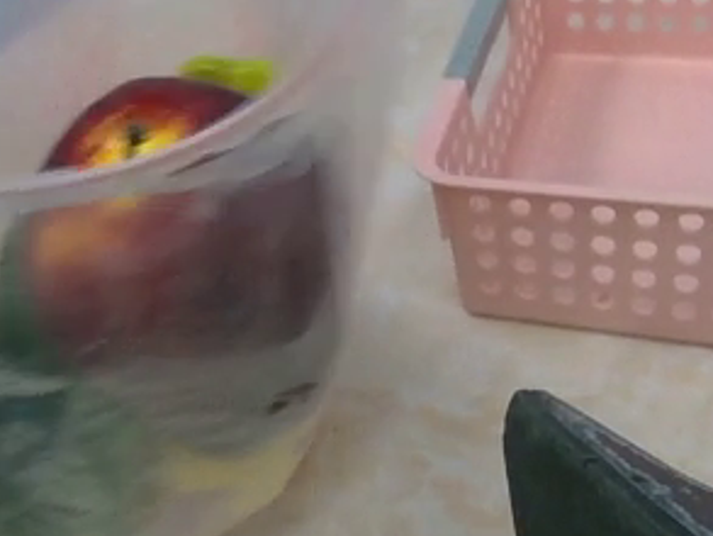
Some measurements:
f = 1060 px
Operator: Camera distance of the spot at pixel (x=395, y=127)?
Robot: 56.1 centimeters
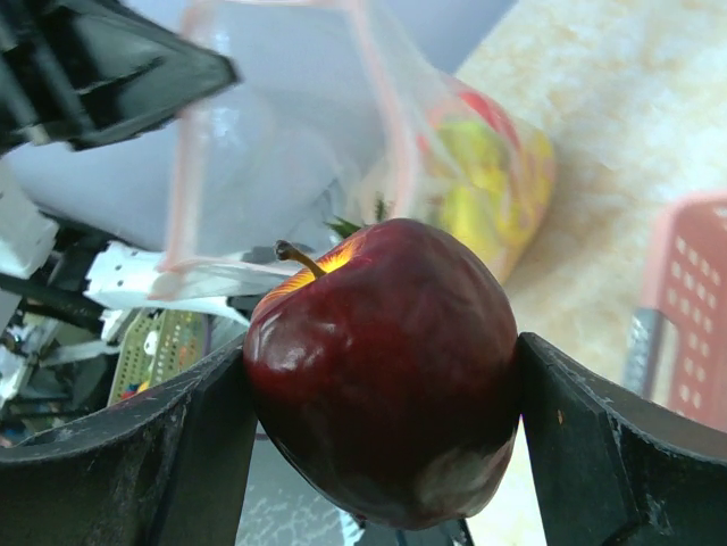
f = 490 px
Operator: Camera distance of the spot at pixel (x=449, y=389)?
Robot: 10.5 centimeters
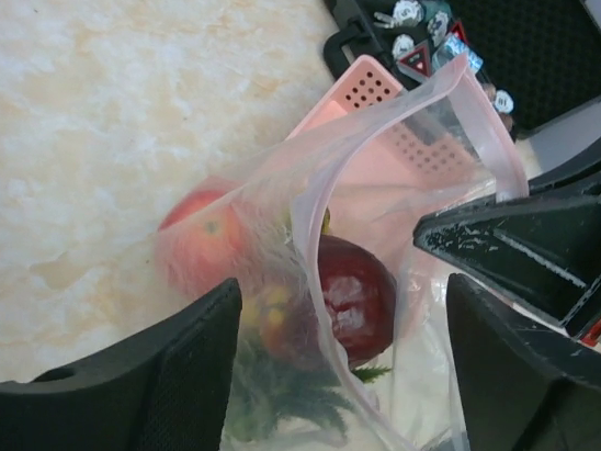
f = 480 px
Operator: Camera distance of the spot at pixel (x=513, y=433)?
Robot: 8.3 centimeters
